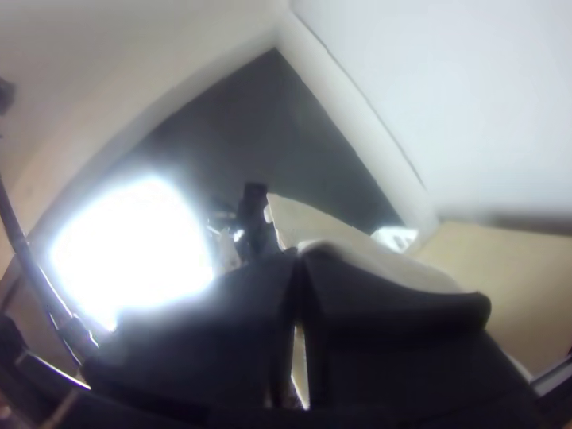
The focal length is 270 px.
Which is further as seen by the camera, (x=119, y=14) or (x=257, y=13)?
(x=257, y=13)

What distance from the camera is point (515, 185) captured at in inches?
28.17

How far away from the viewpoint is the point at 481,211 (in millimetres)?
1013

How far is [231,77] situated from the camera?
1624 millimetres

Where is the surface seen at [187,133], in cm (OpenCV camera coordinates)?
(-65.4, -51.1, 164.7)

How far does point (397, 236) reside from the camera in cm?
117.2

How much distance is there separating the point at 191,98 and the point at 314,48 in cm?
85.0

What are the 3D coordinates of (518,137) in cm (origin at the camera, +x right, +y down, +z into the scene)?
(71.3, -21.2, 58.6)

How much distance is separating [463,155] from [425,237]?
0.36m

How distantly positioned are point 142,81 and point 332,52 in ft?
3.48

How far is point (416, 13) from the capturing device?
0.59 m

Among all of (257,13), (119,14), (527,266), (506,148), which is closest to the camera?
(527,266)

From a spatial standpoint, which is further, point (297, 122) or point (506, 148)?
point (297, 122)

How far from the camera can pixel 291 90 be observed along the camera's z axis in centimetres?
168.3

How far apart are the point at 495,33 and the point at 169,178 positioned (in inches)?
71.40

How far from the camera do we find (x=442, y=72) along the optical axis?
698 millimetres

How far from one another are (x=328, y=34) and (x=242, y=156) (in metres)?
0.93

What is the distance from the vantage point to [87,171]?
1.42 meters

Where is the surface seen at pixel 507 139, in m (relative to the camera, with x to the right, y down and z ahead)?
(0.707, -0.218, 0.635)

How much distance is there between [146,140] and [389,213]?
5.824 feet

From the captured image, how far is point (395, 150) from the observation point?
1354 mm

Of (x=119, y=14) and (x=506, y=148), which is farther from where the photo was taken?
(x=119, y=14)

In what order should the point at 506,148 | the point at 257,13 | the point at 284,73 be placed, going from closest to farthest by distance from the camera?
the point at 506,148
the point at 257,13
the point at 284,73
